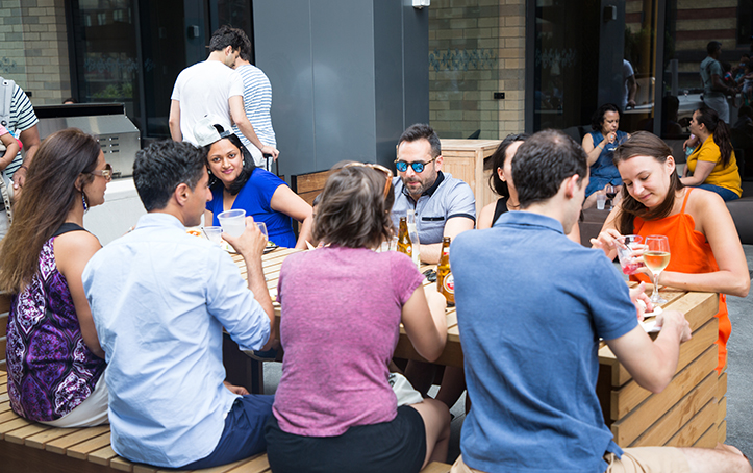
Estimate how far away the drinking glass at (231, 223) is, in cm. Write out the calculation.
Opposite edges: (217, 217), (245, 217)
Physical size ≈ 9.9 cm
Size in pixels = 245 - 217 = 28 px
Focal length ≈ 700 px
Depth = focal length · physical size / size in pixels = 700 · 9.9 / 28 = 247.5 cm
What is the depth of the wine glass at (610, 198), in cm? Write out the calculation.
Opposite edges: (610, 183), (610, 210)
Physical size ≈ 24.3 cm
Size in pixels = 210 - 183 = 27 px
Depth = focal length · physical size / size in pixels = 700 · 24.3 / 27 = 630.0 cm
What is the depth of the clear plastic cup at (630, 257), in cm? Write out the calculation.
Opposite edges: (628, 235), (628, 274)
Physical size ≈ 13.0 cm
Size in pixels = 274 - 235 = 39 px
Depth = focal length · physical size / size in pixels = 700 · 13.0 / 39 = 233.3 cm
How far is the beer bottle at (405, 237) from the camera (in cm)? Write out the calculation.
Opposite edges: (404, 216), (404, 253)
Physical size ≈ 14.2 cm
Size in pixels = 253 - 216 = 37 px
Depth = focal length · physical size / size in pixels = 700 · 14.2 / 37 = 268.6 cm
